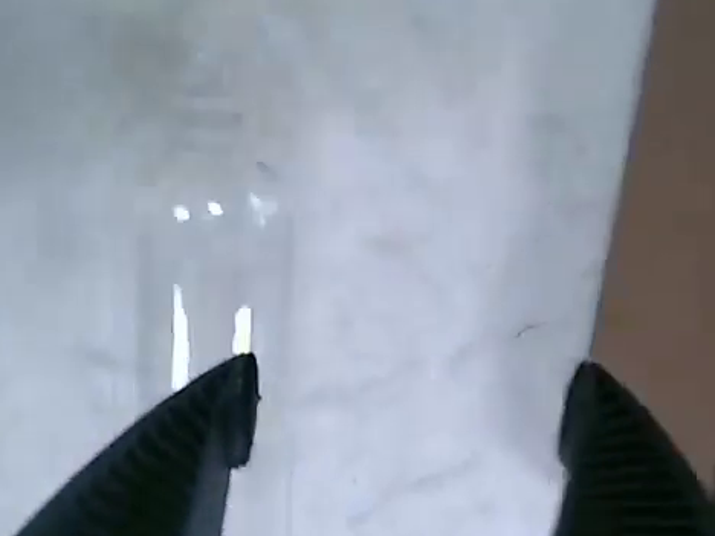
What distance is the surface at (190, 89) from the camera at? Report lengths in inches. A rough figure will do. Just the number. 7
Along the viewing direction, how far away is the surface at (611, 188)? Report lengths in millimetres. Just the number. 210
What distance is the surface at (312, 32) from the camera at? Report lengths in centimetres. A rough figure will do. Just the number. 17
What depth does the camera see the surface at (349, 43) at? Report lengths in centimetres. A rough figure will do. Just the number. 18
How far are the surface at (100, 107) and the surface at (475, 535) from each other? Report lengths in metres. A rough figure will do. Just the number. 0.17
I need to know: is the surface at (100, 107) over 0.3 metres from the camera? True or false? false
